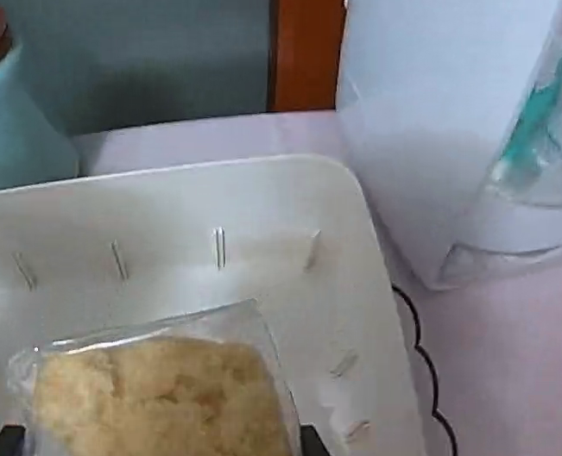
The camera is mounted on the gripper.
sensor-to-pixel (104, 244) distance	11.4 inches
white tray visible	true
